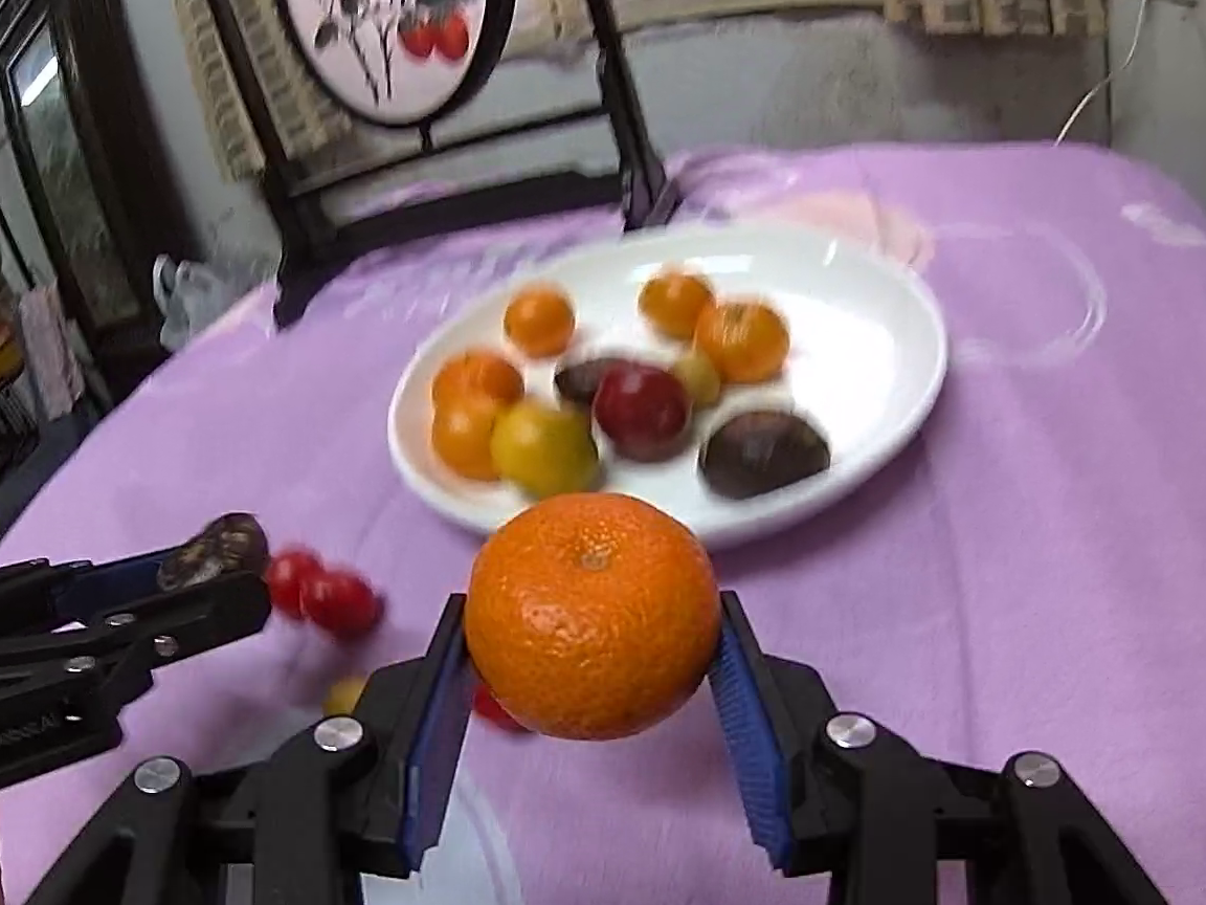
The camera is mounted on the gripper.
In an upside-down mirrored copy of this picture, flipped only top to bottom, which half holds the red tomato at pixel (341, 602): right or left? left
Taking horizontal pixel position as a number rising toward the right, does the red tomato at pixel (341, 602) score lower than the big orange at pixel (592, 597)? yes
